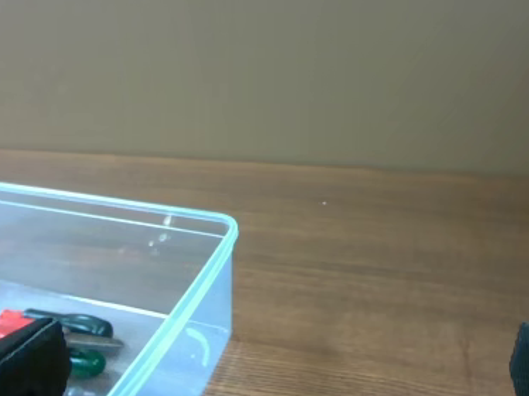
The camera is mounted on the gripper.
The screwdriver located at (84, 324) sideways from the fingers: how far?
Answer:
left: 15.8cm
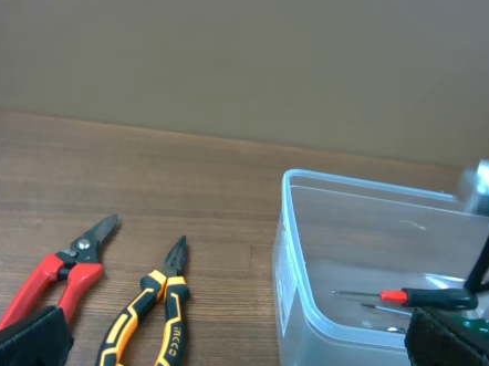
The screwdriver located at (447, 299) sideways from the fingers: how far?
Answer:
right: 20.5cm
